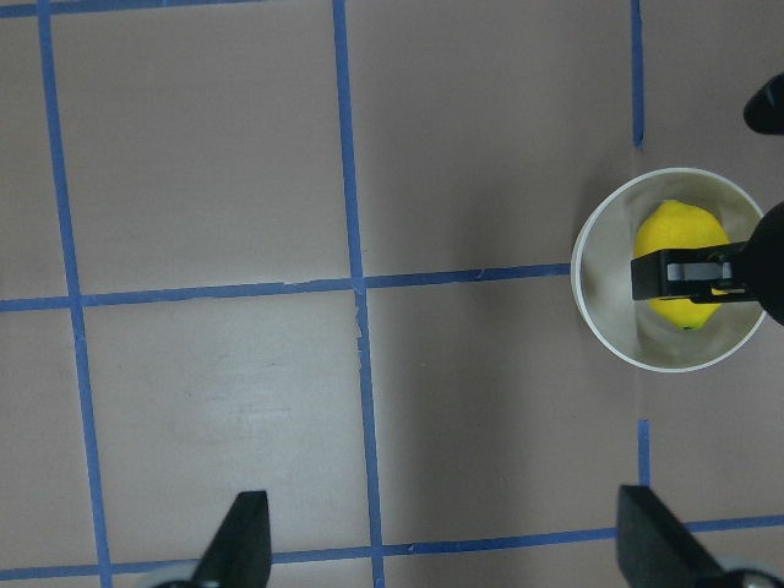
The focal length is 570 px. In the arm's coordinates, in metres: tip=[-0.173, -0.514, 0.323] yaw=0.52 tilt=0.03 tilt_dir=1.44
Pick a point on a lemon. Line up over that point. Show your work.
Lemon: pixel (679, 226)
Going straight down, the gripper lands at: (404, 330)
Offset right in the picture ≈ 0.205 m
Offset up in the picture ≈ 0.085 m
Picture right, in the arm's axes = (cos(yaw), sin(yaw)) = (cos(0.52), sin(0.52)) = (0.868, 0.497)
Picture up, in the arm's axes = (-sin(yaw), cos(yaw)) = (-0.497, 0.868)
Move = offset right × picture right + offset up × picture up = 0.205 × (0.868, 0.497) + 0.085 × (-0.497, 0.868) = (0.136, 0.176) m
New position = tip + move = (-0.173, -0.514) + (0.136, 0.176) = (-0.037, -0.338) m
Length of the move = √(0.136² + 0.176²) = 0.222 m
Already lined up (within 0.02 m)? 0.222 ≥ 0.02, so no
